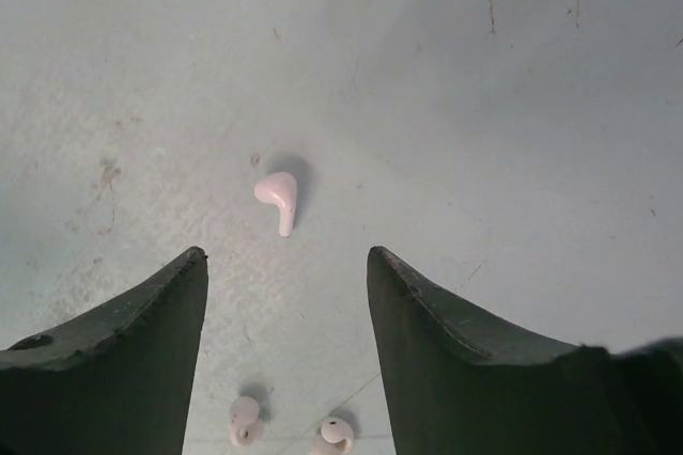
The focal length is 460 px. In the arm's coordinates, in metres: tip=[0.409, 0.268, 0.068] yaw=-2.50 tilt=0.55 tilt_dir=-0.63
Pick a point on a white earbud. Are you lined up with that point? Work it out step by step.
White earbud: at (275, 188)
Spot straight below the gripper: (310, 192)
Gap right in the picture ≈ -0.014 m
Gap up in the picture ≈ 0.005 m
Picture right, in the arm's axes = (cos(yaw), sin(yaw)) = (cos(-2.50), sin(-2.50)) = (-0.801, -0.598)
Picture up, in the arm's axes = (-sin(yaw), cos(yaw)) = (0.598, -0.801)
Move = gap right · picture right + gap up · picture up = -0.014 · (-0.801, -0.598) + 0.005 · (0.598, -0.801) = (0.014, 0.004) m
Target = tip + move = (0.409, 0.268) + (0.014, 0.004) = (0.423, 0.272) m
Length of the move = √(0.014² + 0.004²) = 0.015 m
Lined up (within 0.02 m)? 0.015 < 0.02, so yes
